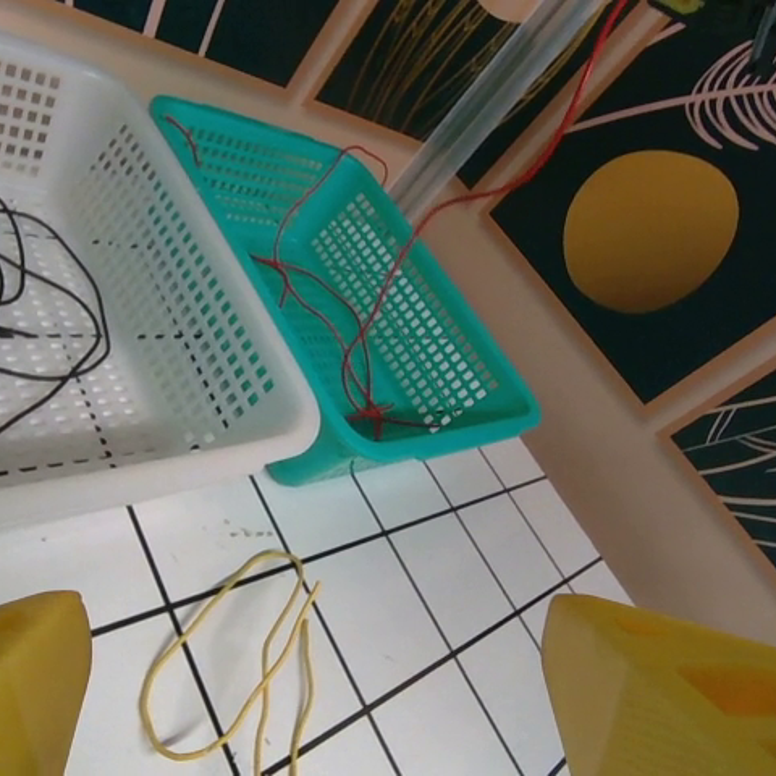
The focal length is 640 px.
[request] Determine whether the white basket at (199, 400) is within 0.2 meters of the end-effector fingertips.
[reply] No
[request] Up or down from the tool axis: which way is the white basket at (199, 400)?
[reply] Down
